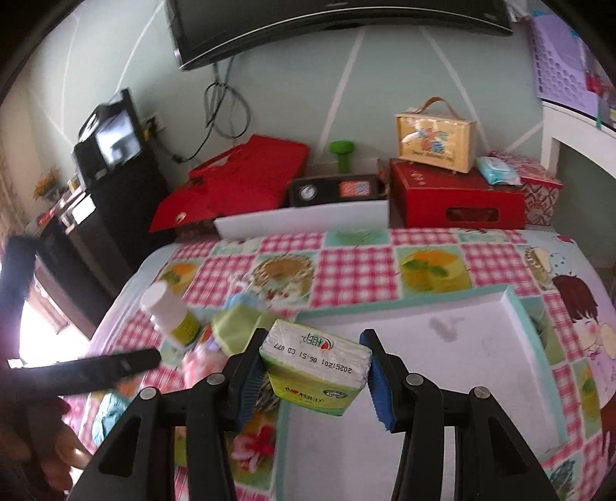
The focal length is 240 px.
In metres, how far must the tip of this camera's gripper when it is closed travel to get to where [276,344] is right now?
0.03

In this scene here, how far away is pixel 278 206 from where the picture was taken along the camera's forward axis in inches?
19.61

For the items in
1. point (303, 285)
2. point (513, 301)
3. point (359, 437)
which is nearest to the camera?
point (359, 437)

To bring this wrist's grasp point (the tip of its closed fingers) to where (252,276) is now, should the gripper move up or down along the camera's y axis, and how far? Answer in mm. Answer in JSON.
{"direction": "up", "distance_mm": 29}

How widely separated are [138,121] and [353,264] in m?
0.88

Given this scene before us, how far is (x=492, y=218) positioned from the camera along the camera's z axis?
1.389 feet

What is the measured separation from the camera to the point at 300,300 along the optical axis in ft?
1.12

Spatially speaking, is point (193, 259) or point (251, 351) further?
point (193, 259)

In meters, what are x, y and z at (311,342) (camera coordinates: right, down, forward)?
(0.000, 0.032, 0.103)

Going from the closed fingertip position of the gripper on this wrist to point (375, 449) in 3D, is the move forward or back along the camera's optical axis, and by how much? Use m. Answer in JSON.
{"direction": "forward", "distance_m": 0.043}

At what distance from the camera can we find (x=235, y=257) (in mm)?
451

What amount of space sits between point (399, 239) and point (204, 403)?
391 millimetres

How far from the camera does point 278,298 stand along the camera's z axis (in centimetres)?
35.3

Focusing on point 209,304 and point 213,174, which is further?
point 213,174

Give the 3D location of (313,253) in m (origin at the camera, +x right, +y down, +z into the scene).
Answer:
(0.002, -0.033, 0.410)

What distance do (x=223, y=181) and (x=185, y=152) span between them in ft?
1.46

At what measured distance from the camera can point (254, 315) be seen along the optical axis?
11.24 inches

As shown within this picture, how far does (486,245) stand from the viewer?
334 mm

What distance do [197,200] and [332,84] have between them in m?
0.52

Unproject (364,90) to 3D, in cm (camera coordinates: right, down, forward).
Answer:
(14.9, -52.0, 52.0)

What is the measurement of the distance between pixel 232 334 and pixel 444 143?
0.59 meters

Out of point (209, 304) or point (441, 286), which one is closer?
point (441, 286)

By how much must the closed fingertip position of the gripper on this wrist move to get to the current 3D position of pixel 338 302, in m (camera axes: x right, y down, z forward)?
(0.036, 0.006, 0.195)

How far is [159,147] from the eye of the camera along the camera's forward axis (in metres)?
0.71

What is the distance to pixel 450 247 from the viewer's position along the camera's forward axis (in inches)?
13.79

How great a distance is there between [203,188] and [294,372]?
2.267 ft

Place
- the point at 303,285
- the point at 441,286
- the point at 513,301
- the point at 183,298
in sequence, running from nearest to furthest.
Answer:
1. the point at 513,301
2. the point at 441,286
3. the point at 303,285
4. the point at 183,298
